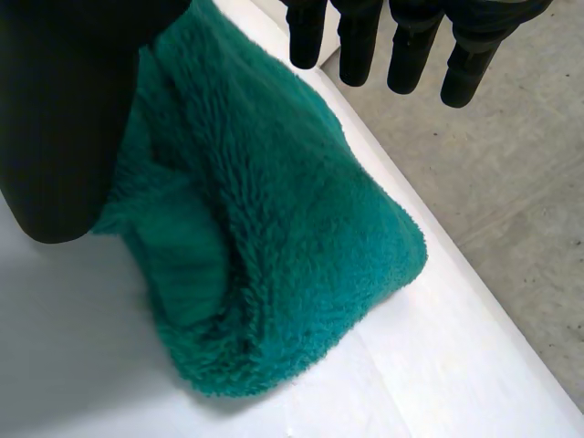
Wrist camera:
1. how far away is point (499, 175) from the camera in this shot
around 65 centimeters
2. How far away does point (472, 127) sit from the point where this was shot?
around 69 centimeters
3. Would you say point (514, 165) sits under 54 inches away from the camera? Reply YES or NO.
YES
